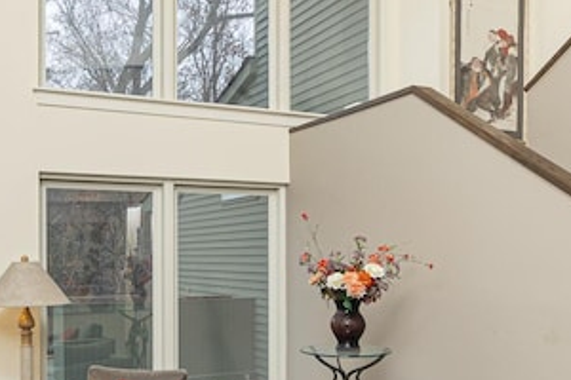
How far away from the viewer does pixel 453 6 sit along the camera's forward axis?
17.8 feet

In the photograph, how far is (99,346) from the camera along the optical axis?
14.8 ft

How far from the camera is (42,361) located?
4249 mm

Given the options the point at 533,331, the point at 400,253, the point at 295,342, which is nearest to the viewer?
the point at 533,331

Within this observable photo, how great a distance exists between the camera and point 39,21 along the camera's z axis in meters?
4.39

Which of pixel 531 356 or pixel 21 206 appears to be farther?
pixel 21 206

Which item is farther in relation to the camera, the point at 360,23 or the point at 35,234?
the point at 360,23

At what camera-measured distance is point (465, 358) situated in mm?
3555

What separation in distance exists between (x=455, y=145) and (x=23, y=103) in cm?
262

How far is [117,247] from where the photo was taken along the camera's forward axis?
4.64m

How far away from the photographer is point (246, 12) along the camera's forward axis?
5.30 m

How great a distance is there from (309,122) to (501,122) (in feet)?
4.74

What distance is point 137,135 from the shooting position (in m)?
4.63

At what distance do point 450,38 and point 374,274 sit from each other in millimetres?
2441

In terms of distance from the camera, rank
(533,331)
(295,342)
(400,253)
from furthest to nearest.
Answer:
(295,342) → (400,253) → (533,331)

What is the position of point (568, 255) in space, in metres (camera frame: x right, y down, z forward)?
(1.20, 0.29, 3.08)

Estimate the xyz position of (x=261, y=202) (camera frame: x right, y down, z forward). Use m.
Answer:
(-0.19, 0.10, 5.25)

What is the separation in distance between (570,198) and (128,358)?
299 centimetres

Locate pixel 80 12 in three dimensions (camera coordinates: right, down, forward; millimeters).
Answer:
(-1393, -1203, 4643)

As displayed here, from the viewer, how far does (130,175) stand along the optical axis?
4.58 m

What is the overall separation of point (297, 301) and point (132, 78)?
77.7 inches

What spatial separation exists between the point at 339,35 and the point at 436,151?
84.9 inches

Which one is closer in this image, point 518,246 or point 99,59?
point 518,246
